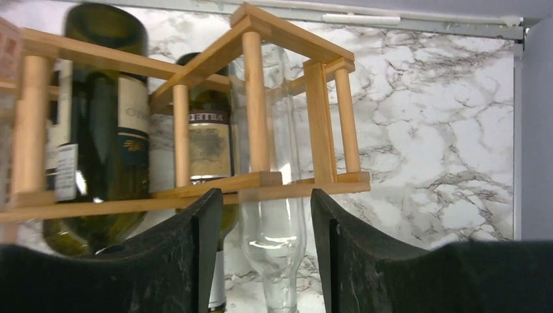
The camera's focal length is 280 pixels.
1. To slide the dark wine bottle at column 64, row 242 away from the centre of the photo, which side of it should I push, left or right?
right
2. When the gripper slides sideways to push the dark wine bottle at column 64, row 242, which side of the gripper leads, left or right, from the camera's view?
left
